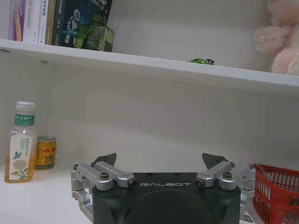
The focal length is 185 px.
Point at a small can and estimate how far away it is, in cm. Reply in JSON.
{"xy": [45, 152], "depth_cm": 53.3}
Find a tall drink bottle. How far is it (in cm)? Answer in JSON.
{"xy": [20, 142], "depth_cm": 44.5}
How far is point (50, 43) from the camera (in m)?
0.456
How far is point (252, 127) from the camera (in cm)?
55.9
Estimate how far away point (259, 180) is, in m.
0.464
